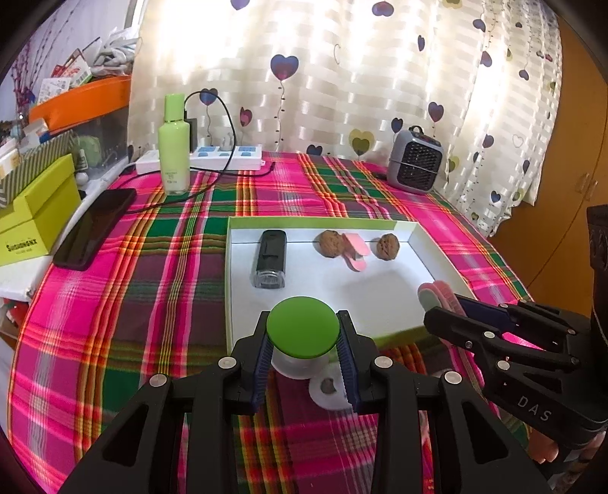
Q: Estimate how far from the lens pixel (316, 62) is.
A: 38.1 centimetres
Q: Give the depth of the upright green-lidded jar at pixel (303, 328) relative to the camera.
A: 10.1 centimetres
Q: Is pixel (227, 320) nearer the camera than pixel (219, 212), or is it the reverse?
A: pixel (227, 320)
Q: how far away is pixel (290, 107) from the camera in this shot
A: 46.0 centimetres
